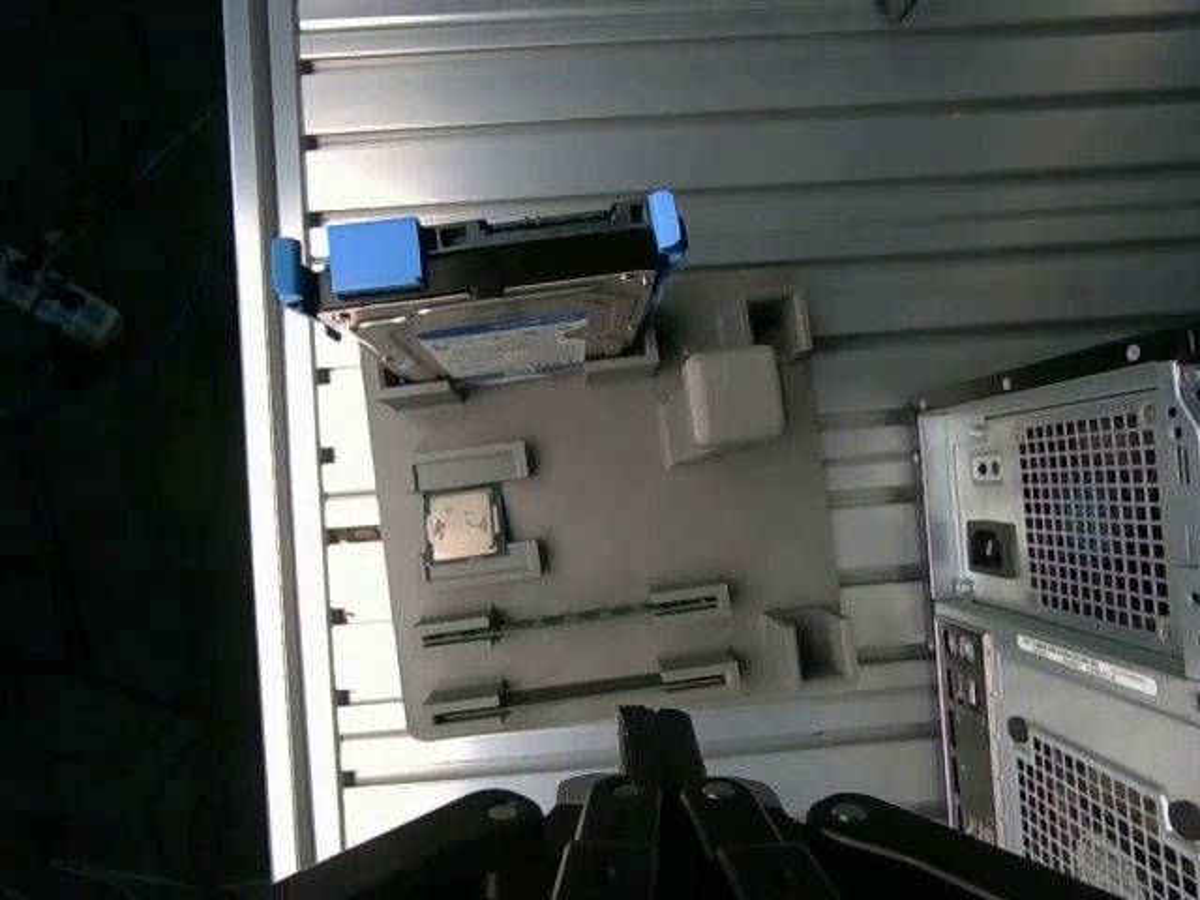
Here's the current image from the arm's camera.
[request] Looking at the picture, what's the actual width of the small square silver processor chip located at x=460, y=516? Reply in plain English.
[reply] The physical width of the small square silver processor chip located at x=460, y=516 comes out to 3.5 cm.
[request] I want to know how far the small square silver processor chip located at x=460, y=516 is from the camera. Reply in plain English.
[reply] The small square silver processor chip located at x=460, y=516 has a depth from the camera of 35.3 cm.
